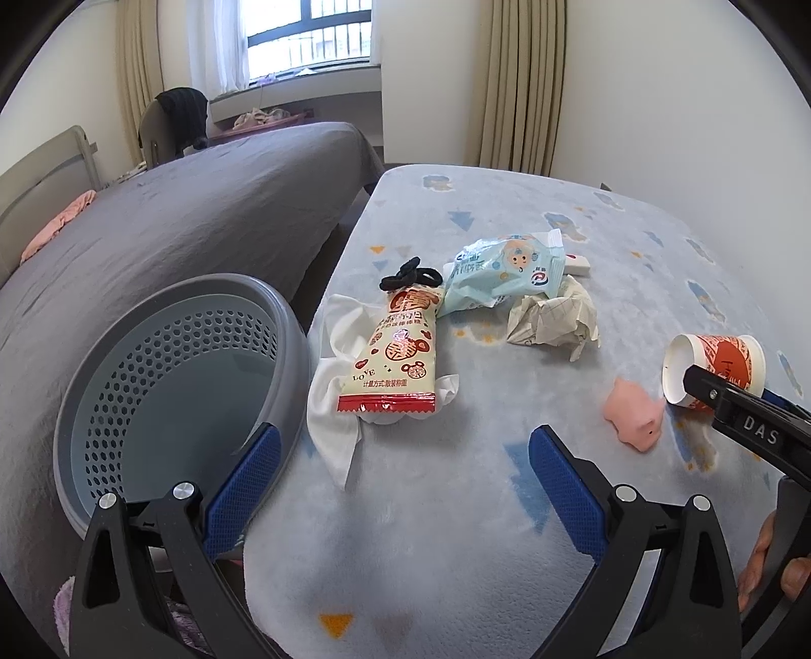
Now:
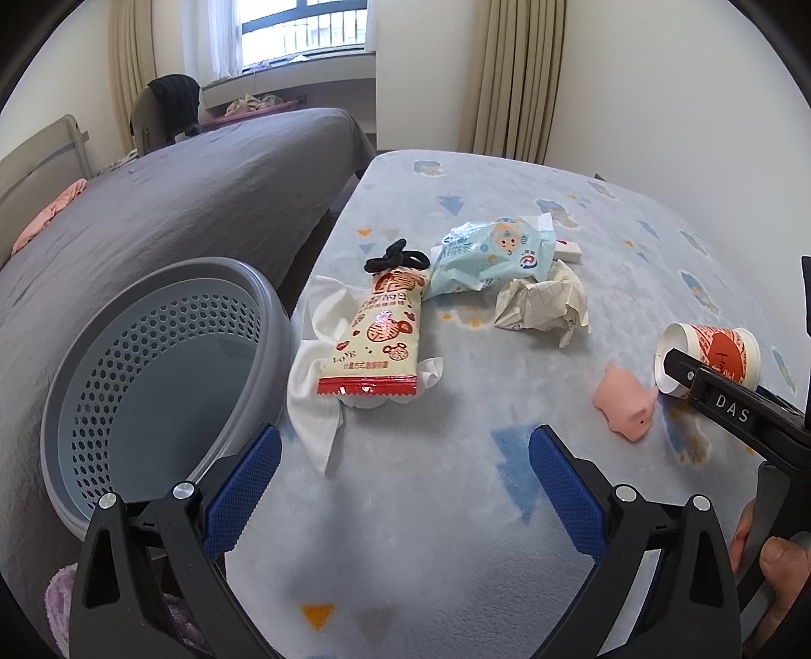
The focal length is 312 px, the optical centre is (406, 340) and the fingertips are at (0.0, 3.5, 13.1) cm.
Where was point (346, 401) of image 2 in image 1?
[365, 418]
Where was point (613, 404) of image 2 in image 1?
[622, 415]
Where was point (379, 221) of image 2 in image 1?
[391, 238]
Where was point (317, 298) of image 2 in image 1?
[334, 316]
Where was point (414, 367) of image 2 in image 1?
[432, 385]
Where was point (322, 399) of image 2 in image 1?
[341, 416]
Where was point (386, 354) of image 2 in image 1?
[405, 372]
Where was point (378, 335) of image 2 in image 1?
[396, 354]
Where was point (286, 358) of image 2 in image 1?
[304, 375]
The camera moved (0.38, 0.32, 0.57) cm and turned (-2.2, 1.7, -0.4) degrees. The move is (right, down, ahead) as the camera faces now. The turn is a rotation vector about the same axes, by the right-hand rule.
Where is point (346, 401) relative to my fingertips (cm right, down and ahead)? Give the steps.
Match in image 1: (365, 418)
Lens distortion: small
Without the rotation = (365, 418) rotated by (2.2, -1.7, 0.4) degrees = (355, 405)
Parallax in x = 355 − 346 = 9 px, too small to triangulate
Depth by eye ≈ 16.1 cm
Right of the camera ≈ -3.2 cm
Down from the camera ≈ 3.3 cm
From the fingertips = (right, down, depth) − fingertips = (-3.2, 3.3, 16.1) − (0.0, 3.5, 13.1) = (-3.2, -0.2, 3.0) cm
Between the fingers? no
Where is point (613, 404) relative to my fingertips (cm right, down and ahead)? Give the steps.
Match in image 1: (622, 415)
Lens distortion: too large to triangulate
Depth by eye ≈ 15.8 cm
Right of the camera ≈ 12.7 cm
Down from the camera ≈ 3.9 cm
From the fingertips = (right, down, depth) − fingertips = (12.7, 3.9, 15.8) − (0.0, 3.5, 13.1) = (12.7, 0.4, 2.7) cm
Between the fingers? no
